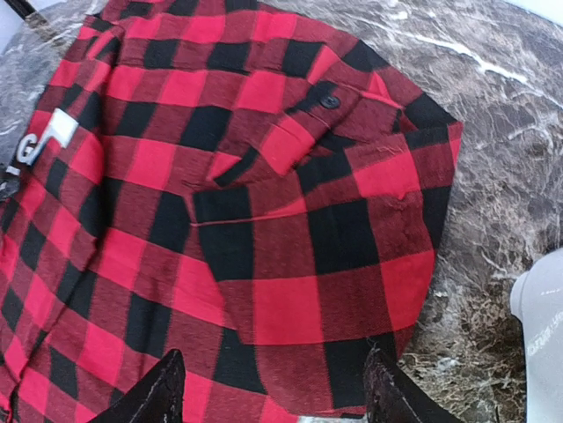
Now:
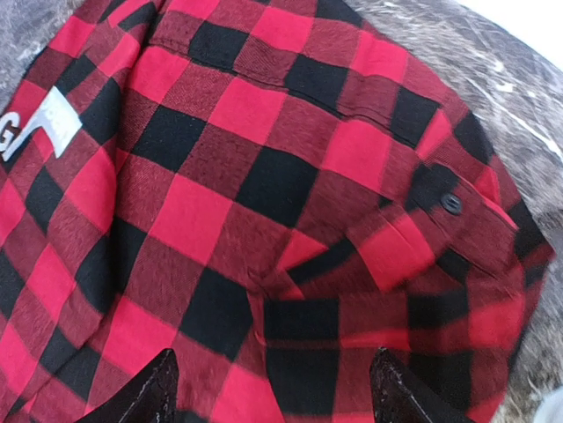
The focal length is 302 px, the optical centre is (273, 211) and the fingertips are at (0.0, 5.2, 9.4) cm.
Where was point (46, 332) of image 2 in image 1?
[60, 268]
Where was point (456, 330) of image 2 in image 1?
[343, 187]
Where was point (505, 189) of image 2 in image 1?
[403, 88]
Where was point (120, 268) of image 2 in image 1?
[108, 209]
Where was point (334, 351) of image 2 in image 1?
[248, 223]
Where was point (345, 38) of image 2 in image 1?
[248, 21]
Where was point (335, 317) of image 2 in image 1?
[246, 200]
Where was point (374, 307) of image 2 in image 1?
[274, 186]
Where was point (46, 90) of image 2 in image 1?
[51, 112]
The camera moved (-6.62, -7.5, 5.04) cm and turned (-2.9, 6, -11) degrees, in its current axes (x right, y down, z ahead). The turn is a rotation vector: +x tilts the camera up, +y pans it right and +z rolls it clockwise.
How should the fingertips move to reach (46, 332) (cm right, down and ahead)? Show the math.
Match in image 1: (60, 268)
Lens distortion: too large to triangulate
Depth ≈ 14.2 cm
Right of the camera ≈ -14.4 cm
Down from the camera ≈ 7.6 cm
Offset = (right, down, depth) - fingertips = (-14.4, 7.6, 14.2) - (0.0, 5.2, 9.4) = (-14.4, 2.4, 4.8) cm
If I closed now, would that point be between the fingertips? no
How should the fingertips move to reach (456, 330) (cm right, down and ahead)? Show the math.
Match in image 1: (343, 187)
Lens distortion: too large to triangulate
Depth ≈ 12.4 cm
Right of the camera ≈ 9.2 cm
Down from the camera ≈ 6.0 cm
Offset = (right, down, depth) - fingertips = (9.2, 6.0, 12.4) - (0.0, 5.2, 9.4) = (9.2, 0.8, 3.0) cm
If I closed now, would that point be between the fingertips? no
